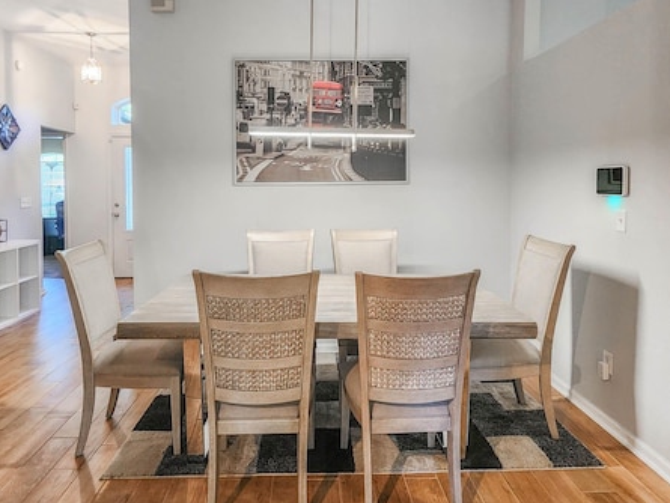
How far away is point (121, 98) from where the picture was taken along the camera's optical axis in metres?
7.29

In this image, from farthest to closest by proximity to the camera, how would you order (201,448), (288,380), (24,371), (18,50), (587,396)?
(18,50) → (24,371) → (587,396) → (201,448) → (288,380)

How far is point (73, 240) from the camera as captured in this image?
742 centimetres

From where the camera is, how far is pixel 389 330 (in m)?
2.00

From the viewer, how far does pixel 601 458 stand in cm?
264

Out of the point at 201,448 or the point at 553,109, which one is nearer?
the point at 201,448

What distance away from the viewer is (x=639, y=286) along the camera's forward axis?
8.66ft

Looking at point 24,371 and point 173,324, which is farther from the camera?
point 24,371

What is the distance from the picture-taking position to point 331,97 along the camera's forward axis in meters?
3.90

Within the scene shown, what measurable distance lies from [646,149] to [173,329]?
7.38 feet

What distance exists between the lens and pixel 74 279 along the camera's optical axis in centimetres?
244

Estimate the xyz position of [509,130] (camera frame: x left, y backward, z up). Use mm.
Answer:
(-1319, -4182, 923)

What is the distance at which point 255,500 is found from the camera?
2236 millimetres

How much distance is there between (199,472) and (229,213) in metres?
2.11

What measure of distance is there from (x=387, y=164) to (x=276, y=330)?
244 centimetres

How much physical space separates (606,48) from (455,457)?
2176mm

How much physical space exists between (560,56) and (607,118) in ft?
2.31

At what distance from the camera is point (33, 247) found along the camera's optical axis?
5.44m

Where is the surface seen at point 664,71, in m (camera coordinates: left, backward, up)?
(-1.42, -2.40, 0.78)

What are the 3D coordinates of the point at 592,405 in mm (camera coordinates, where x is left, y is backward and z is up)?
(-1398, -3100, -837)

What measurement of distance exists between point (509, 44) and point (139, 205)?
9.97 ft

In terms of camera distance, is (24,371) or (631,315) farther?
(24,371)

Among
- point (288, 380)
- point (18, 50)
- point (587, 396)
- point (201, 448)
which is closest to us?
point (288, 380)
